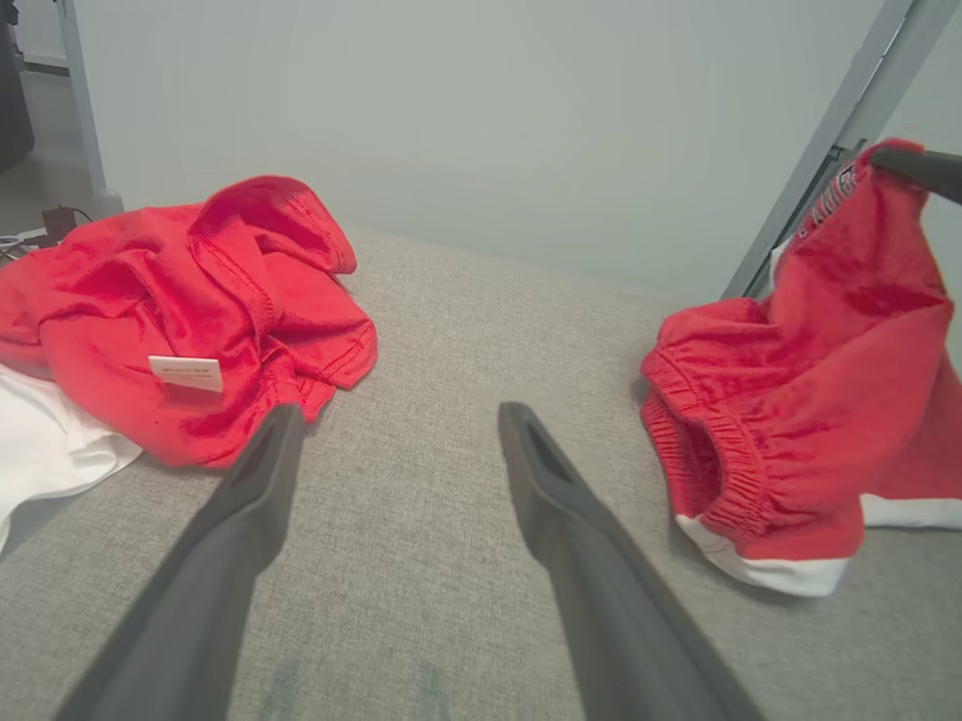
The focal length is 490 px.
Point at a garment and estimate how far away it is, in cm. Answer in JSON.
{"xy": [816, 424], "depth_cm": 21.1}
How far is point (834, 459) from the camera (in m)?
0.199
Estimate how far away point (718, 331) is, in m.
0.264
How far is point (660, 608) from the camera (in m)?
0.061
